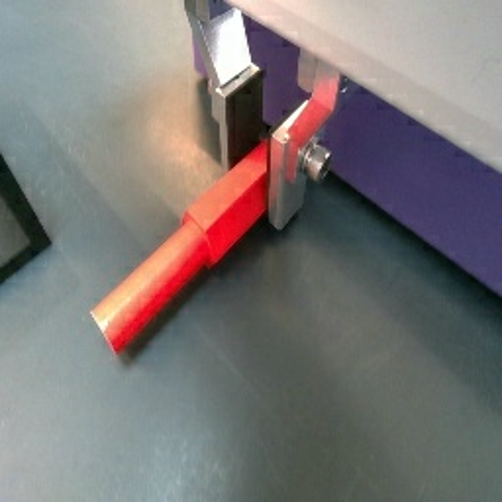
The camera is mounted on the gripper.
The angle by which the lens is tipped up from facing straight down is 37°.
